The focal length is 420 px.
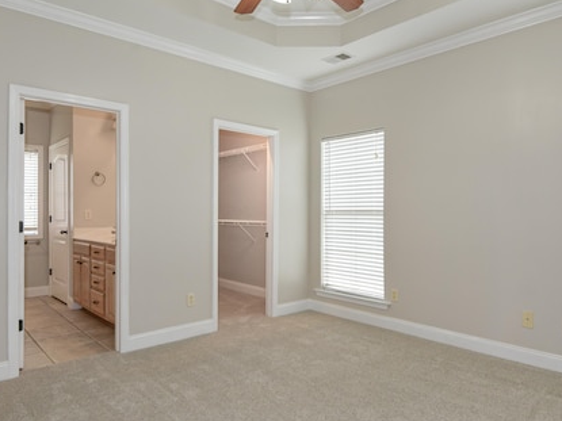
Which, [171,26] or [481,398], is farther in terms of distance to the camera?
[171,26]

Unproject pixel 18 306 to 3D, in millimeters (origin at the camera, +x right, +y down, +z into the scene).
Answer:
(-1950, 720, 3254)

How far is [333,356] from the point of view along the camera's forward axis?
3.54m

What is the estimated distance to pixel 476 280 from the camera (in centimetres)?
362

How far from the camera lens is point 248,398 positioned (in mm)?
2771

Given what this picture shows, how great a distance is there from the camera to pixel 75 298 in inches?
212

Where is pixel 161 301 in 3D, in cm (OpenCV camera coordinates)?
(-111, 85, 400)

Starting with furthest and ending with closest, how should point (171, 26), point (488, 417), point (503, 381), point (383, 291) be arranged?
point (383, 291) > point (171, 26) > point (503, 381) > point (488, 417)

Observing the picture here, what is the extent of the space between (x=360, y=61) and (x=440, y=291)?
250cm

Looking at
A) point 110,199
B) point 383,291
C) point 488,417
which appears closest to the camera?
point 488,417

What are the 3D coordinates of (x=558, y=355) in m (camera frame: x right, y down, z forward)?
(2.15, 1.12, 3.11)

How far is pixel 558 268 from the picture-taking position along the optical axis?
311 centimetres

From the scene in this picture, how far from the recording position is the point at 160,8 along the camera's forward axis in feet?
11.0

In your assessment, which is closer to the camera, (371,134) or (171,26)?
(171,26)

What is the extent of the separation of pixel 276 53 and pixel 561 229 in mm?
2992

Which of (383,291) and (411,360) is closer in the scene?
(411,360)

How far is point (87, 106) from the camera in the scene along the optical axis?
3613mm

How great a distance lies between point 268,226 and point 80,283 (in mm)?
2357

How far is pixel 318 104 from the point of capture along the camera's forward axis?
17.0 feet

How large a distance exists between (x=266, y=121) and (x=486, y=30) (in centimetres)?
241

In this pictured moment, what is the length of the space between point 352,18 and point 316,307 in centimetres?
327

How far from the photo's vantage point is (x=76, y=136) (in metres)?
5.55

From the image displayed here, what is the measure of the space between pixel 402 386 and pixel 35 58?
3661 millimetres
